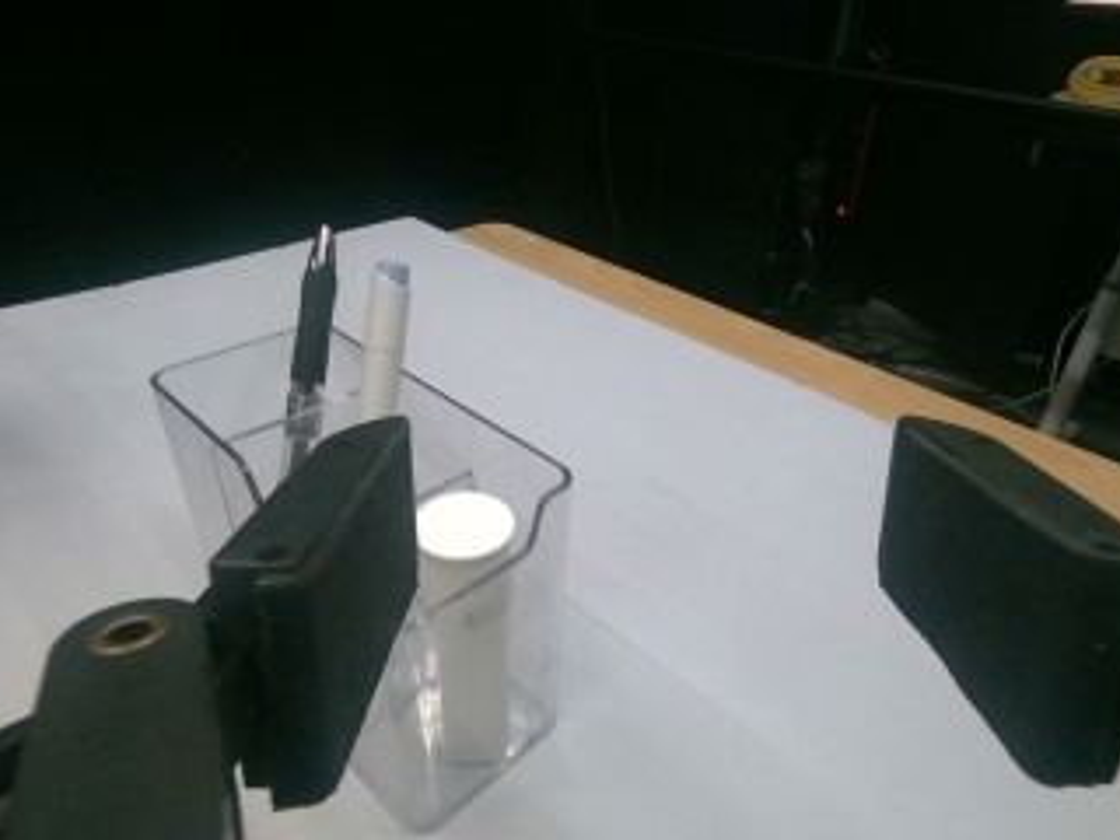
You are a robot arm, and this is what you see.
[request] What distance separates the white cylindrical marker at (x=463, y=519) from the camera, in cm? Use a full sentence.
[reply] The range from the camera to the white cylindrical marker at (x=463, y=519) is 20.1 cm.
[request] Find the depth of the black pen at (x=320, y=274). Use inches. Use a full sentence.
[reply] In this image, the depth of the black pen at (x=320, y=274) is roughly 10.2 in.
